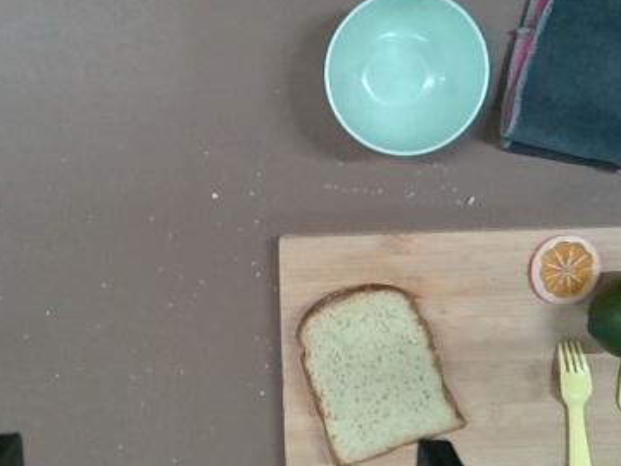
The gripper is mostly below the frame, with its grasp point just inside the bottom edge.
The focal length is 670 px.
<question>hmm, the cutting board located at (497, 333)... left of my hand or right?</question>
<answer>right</answer>
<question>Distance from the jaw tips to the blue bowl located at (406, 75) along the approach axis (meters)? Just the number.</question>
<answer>0.38</answer>
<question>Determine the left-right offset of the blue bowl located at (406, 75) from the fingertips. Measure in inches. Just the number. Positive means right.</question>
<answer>5</answer>
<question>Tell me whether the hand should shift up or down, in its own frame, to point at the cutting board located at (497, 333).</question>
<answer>down</answer>
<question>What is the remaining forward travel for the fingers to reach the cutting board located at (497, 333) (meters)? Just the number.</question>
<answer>0.38</answer>
